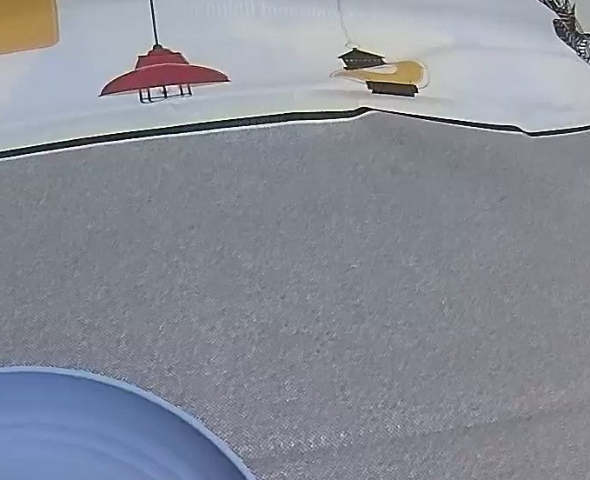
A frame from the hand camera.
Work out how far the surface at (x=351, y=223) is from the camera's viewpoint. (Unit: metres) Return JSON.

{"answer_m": 0.322}

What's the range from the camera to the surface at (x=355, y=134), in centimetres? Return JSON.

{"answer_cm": 37.3}

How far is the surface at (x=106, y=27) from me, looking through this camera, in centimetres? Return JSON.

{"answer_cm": 43.4}

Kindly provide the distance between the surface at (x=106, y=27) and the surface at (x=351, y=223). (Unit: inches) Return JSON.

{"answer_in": 9.5}

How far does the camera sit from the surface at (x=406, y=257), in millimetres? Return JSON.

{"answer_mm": 309}

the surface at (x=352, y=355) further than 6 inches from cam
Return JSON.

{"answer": true}

